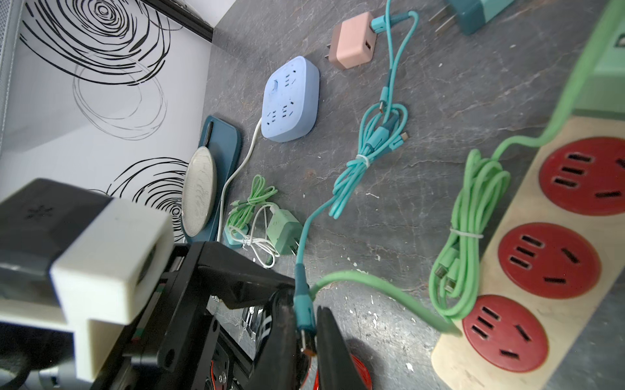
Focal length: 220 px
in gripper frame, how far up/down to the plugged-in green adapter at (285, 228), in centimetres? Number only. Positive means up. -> -7.3
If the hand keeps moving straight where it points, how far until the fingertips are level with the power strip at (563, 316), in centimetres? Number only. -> 1.2
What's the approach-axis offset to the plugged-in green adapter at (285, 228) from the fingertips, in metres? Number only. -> 0.168
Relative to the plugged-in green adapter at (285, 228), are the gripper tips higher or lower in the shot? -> Lower.
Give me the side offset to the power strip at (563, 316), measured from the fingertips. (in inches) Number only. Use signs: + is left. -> -5.1
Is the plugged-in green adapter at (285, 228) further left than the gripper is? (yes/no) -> Yes.
